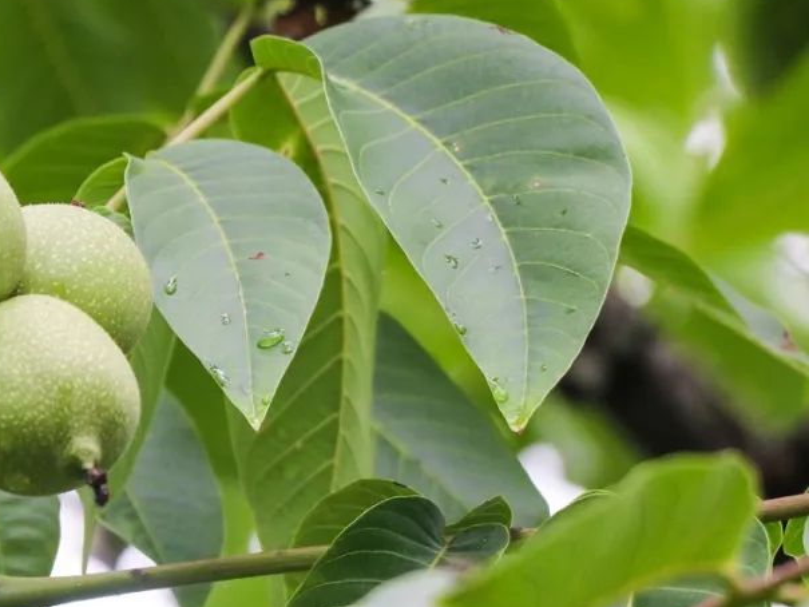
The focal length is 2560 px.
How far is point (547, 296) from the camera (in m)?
0.509
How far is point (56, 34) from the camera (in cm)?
83.3
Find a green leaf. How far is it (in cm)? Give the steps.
Pixel: (333, 333)
Endpoints: (281, 546), (320, 86)
Span in the image = √((320 − 281)² + (546 − 86)²) = 462 px
Real span ≈ 10.7 cm
Depth = focal length × real span ÷ span in the image = 2560 × 10.7 ÷ 462 = 59.3 cm
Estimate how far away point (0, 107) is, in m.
0.834
